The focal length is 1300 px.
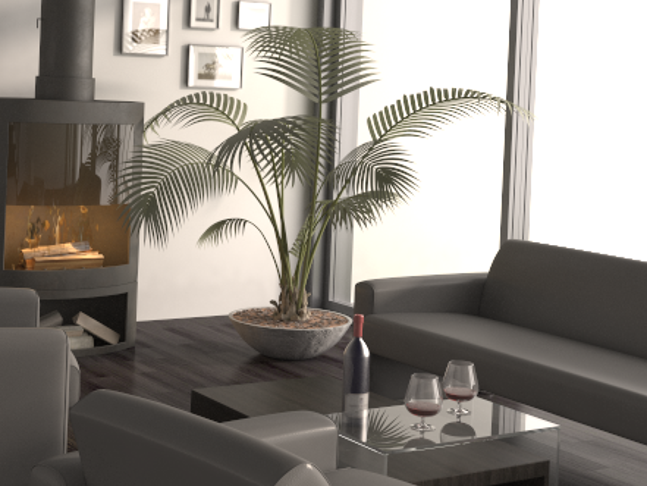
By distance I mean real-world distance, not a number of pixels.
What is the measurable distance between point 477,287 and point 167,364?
5.02 ft

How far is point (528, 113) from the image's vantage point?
653 cm

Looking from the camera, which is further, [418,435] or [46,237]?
[46,237]

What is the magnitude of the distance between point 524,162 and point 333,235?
5.28ft

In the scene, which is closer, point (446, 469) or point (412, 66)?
point (446, 469)

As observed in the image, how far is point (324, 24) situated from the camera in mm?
7645

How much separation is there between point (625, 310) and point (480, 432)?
1426 millimetres

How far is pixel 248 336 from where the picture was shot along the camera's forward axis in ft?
21.1

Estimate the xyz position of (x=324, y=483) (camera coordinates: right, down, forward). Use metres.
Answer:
(0.00, 0.43, 2.40)

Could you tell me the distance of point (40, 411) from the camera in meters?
4.18

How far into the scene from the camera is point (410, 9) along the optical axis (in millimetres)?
8109

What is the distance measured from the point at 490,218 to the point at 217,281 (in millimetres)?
2090

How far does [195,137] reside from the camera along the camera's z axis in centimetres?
736

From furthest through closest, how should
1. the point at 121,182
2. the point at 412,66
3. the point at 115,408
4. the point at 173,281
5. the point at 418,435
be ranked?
the point at 412,66 > the point at 173,281 > the point at 121,182 > the point at 418,435 > the point at 115,408

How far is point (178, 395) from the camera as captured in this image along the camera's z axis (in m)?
5.69

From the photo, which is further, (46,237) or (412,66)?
(412,66)

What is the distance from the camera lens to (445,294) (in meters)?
5.76

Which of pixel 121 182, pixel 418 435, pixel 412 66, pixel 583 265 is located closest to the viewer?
pixel 418 435

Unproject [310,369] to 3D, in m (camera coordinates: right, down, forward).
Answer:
(-0.07, 0.60, 6.33)

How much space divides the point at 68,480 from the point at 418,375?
150cm

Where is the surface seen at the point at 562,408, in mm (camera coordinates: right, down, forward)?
(812, 559, 4571)

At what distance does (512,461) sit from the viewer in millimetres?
4080

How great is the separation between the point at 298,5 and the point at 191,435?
5.43m
